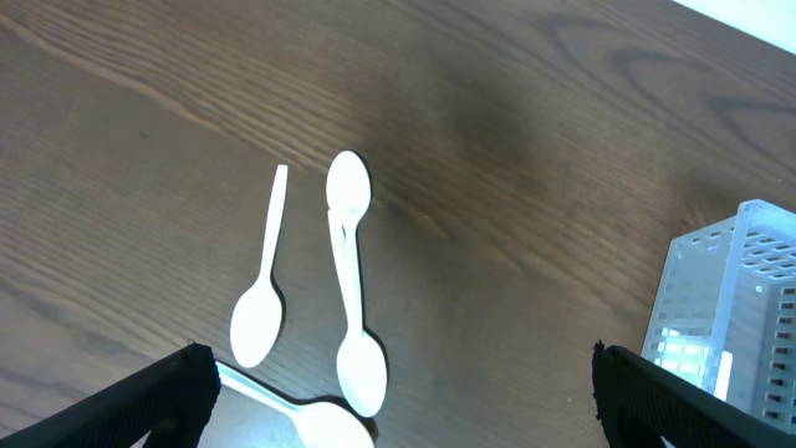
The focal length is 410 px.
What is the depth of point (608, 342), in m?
0.35
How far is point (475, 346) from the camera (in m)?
0.34
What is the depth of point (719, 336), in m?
0.27
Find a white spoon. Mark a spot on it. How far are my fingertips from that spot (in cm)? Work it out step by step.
Where the fingertips would meet: at (397, 368), depth ~ 9.5 cm
White spoon: at (361, 355), depth ~ 32.4 cm
Ahead = object depth - fingertip depth = 32.4 - 9.5 = 22.9 cm
Right of the fingertips ~ -3.1 cm
Down from the fingertips ~ 7.1 cm
Total distance = sqrt(ahead**2 + right**2 + down**2) = sqrt(22.9**2 + (-3.1)**2 + 7.1**2) = 24.2 cm
